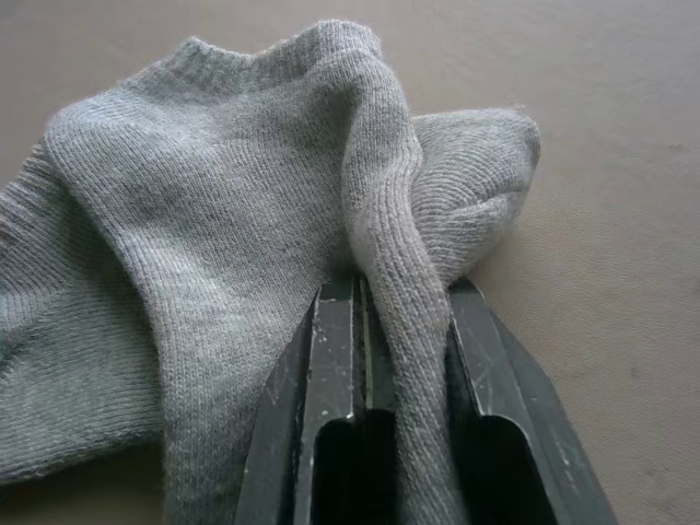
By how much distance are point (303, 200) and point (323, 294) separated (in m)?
0.036

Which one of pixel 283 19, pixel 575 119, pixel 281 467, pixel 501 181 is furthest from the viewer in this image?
pixel 283 19

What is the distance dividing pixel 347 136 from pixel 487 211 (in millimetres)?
38

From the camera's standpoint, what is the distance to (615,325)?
0.097 m

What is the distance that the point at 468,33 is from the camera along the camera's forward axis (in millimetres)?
153

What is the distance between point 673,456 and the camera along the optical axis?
8.5cm

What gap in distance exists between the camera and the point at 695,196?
0.110 m

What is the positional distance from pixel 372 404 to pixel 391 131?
0.177 feet

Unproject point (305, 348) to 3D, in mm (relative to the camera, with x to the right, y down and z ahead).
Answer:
(-7, 14, 66)

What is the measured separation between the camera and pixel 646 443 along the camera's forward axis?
0.086 meters

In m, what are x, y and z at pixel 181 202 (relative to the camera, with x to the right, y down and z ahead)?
(-0.038, -0.013, 0.096)

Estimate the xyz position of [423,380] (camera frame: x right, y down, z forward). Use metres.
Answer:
(0.011, 0.017, 0.062)

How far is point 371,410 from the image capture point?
0.199 feet

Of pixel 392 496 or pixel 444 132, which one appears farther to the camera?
pixel 444 132

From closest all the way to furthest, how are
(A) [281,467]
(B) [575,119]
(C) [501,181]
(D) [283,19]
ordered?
(A) [281,467] < (C) [501,181] < (B) [575,119] < (D) [283,19]

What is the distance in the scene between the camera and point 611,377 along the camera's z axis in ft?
0.304

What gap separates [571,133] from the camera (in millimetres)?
126

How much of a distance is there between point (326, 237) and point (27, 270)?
68mm

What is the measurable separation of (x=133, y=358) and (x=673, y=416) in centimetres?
11.5

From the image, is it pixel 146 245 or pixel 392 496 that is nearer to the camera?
pixel 392 496

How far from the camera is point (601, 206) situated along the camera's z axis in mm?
112

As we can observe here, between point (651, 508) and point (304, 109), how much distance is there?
0.370 feet

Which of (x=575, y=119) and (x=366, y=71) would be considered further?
(x=575, y=119)
